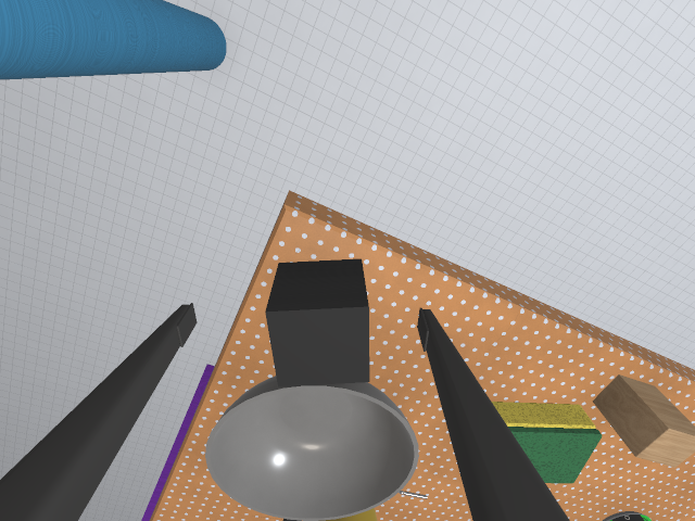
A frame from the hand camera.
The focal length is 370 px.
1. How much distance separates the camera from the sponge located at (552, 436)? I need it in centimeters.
About 25.8 centimeters.
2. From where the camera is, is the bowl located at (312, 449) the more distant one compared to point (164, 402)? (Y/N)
N.
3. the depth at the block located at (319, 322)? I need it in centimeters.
About 17.9 centimeters.
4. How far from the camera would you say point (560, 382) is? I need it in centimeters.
About 27.3 centimeters.
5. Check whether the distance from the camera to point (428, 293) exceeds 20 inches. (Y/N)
N.
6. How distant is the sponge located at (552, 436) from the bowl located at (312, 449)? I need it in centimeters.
About 17.5 centimeters.
